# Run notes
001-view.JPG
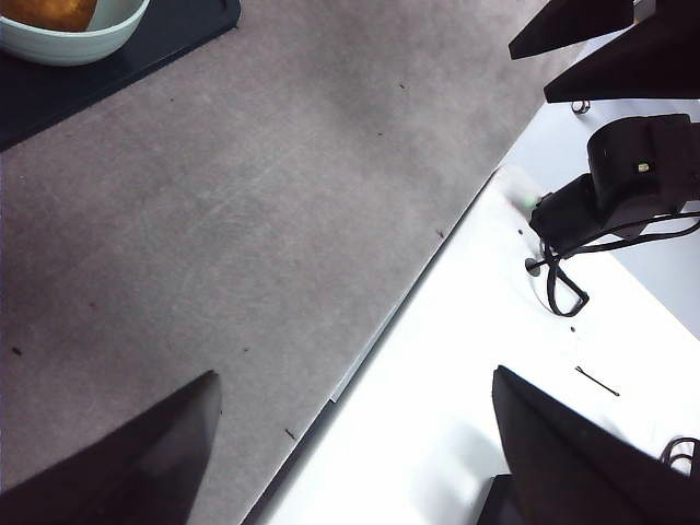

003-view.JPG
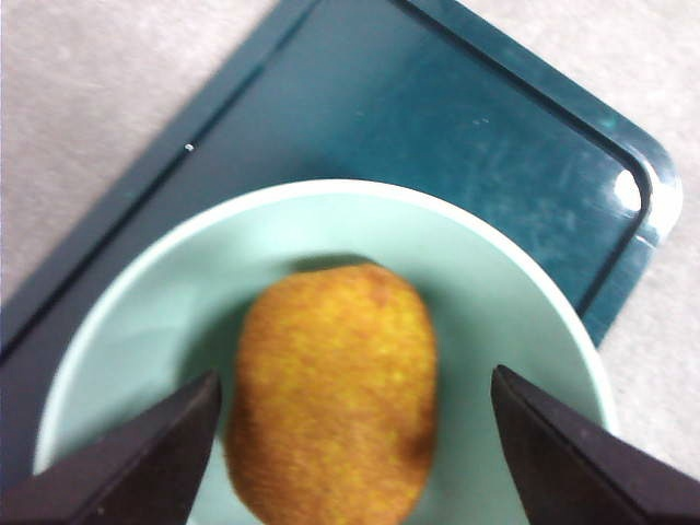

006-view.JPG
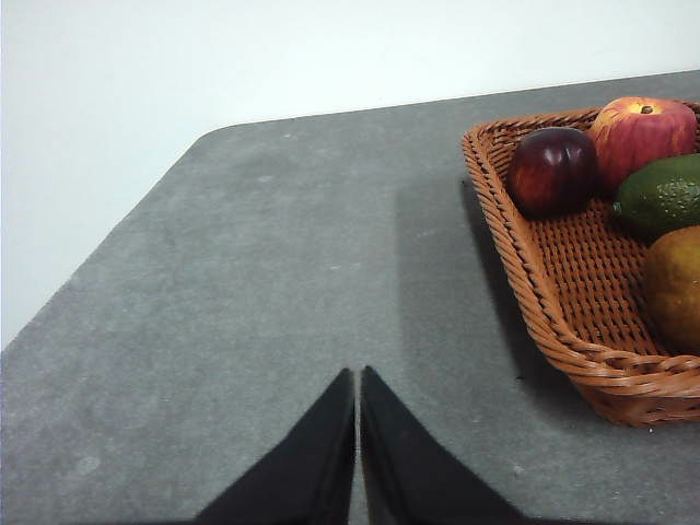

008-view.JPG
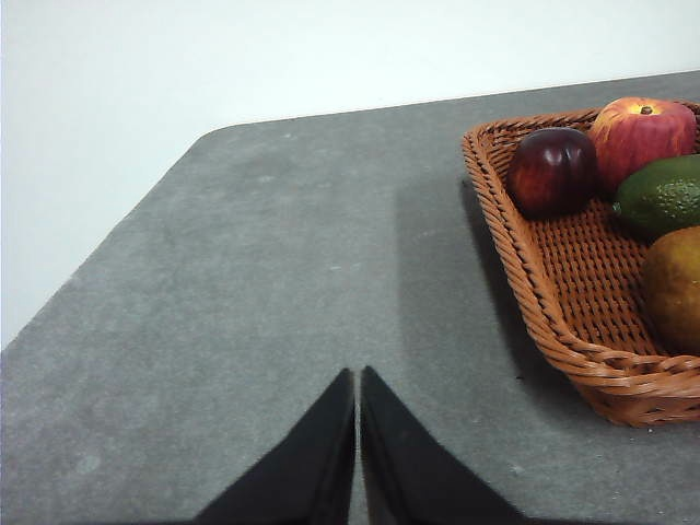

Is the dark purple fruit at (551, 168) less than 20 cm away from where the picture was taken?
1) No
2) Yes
1)
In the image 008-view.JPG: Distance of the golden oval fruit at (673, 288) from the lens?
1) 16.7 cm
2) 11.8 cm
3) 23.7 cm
3)
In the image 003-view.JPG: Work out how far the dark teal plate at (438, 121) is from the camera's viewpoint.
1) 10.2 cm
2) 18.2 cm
2)
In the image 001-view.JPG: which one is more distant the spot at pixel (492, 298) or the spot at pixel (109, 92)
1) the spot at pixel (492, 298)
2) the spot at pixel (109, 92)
1)
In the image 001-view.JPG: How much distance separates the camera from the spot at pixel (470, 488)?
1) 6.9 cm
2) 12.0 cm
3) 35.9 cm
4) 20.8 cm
3)
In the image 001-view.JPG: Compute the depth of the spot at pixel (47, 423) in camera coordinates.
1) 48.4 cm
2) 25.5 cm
2)
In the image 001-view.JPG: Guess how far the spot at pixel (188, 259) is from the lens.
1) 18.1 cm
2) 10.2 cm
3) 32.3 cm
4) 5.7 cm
3)
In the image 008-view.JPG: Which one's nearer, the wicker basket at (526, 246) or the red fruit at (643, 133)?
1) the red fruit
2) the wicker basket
2)
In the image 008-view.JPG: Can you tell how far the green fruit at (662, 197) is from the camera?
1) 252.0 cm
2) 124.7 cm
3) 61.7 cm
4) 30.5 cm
4)
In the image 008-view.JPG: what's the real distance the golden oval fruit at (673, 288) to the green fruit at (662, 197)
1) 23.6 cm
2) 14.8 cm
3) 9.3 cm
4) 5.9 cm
3)
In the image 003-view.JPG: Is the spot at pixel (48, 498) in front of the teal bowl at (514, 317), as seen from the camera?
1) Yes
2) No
1)
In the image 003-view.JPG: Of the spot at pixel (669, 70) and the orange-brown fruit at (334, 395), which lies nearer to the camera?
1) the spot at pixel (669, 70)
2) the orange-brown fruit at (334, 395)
2)
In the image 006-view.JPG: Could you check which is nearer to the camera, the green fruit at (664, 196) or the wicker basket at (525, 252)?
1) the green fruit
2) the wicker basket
2)
